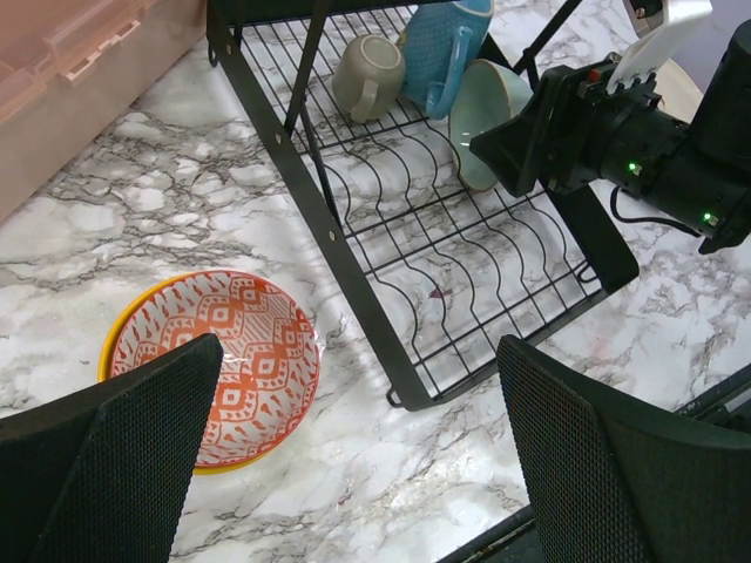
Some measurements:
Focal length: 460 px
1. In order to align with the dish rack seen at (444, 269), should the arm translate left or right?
right
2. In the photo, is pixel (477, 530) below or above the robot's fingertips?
below
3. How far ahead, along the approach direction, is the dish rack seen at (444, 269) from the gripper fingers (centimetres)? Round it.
23
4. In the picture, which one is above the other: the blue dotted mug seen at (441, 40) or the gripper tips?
the blue dotted mug seen at (441, 40)
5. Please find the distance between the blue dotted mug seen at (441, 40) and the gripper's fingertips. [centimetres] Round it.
37
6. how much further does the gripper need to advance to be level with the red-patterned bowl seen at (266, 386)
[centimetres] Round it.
7
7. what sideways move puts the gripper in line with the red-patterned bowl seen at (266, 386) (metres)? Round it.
left by 0.07
